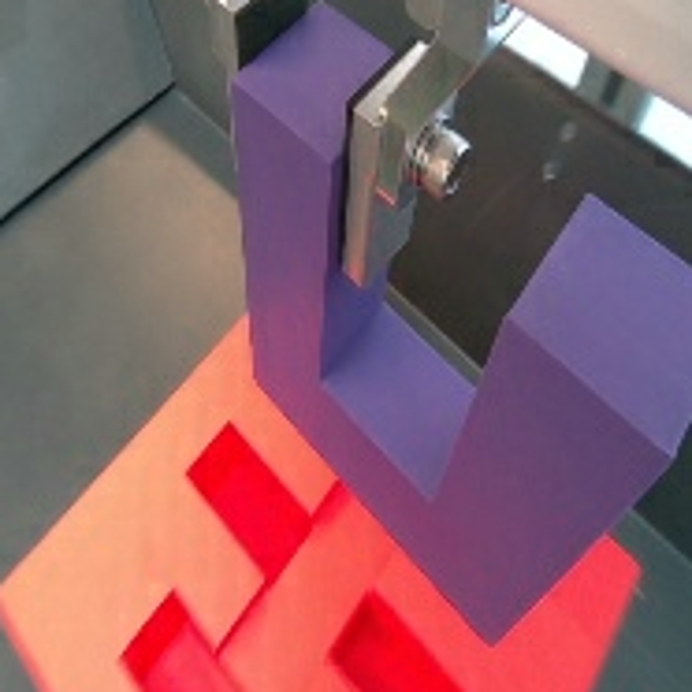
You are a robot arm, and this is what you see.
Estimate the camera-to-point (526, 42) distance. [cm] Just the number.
31.9
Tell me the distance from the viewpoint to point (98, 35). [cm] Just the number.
47.0
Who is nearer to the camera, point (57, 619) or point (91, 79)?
point (57, 619)
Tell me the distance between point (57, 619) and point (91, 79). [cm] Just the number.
34.4
